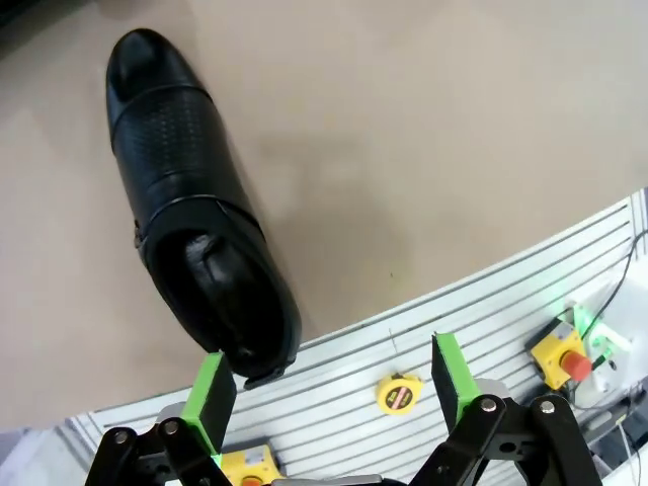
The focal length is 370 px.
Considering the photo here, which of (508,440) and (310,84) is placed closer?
(508,440)

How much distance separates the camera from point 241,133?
0.271 meters

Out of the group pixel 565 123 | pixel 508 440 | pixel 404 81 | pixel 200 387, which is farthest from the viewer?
pixel 565 123

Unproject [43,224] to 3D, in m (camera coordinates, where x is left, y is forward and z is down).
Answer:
(0.255, 0.261, -0.022)

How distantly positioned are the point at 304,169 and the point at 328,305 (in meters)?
0.114

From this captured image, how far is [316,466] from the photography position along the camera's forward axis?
50.9cm

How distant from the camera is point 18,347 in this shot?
279mm

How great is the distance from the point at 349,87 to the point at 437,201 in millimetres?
120

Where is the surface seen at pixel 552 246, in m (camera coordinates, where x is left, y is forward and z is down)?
(-0.336, 0.474, -0.004)

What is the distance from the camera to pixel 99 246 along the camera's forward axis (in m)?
0.273

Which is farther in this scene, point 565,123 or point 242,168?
point 565,123

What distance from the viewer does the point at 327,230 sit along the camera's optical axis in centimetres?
29.5

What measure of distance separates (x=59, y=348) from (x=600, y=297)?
0.766 m

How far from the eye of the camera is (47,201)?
0.847 ft

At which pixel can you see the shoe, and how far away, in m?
(186, 213), 0.184 m

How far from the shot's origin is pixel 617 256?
49.4cm

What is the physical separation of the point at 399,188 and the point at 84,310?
300mm

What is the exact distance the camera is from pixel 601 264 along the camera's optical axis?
493mm
